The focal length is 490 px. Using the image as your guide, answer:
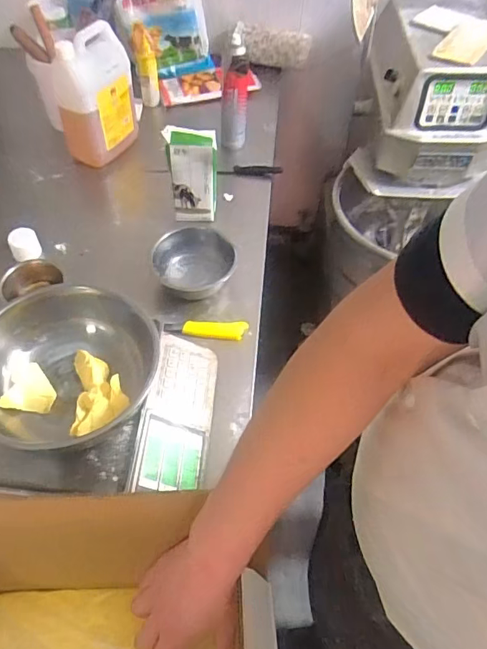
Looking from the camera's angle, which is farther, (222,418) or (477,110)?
(477,110)

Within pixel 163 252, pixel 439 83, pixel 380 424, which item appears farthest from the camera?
pixel 439 83

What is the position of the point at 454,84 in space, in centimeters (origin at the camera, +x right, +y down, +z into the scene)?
(47.6, -54.9, 124.2)

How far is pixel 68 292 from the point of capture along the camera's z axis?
2.558ft

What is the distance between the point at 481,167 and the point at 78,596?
135.7cm

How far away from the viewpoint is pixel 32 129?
1887mm

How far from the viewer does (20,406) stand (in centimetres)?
71.8

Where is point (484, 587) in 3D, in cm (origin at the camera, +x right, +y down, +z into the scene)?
(13.3, 15.1, 28.1)

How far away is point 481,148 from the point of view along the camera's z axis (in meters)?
1.284

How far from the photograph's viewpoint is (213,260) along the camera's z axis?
1083mm

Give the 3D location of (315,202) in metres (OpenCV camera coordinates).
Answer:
(0.309, -0.553, 2.368)

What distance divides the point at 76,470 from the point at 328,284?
56.28 inches

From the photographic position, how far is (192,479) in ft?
2.473

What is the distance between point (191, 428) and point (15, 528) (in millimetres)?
345

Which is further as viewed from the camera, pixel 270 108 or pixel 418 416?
pixel 270 108

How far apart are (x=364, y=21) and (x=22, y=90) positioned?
3.851 ft

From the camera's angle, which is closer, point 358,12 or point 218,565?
point 218,565

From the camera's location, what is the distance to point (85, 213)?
1.218 m

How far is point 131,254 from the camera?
119.1cm

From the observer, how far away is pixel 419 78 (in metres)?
1.246

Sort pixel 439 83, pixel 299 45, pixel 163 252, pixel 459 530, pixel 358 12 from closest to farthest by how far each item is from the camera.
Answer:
1. pixel 459 530
2. pixel 163 252
3. pixel 439 83
4. pixel 358 12
5. pixel 299 45

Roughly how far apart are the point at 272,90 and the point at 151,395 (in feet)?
4.283

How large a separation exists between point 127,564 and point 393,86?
51.08 inches
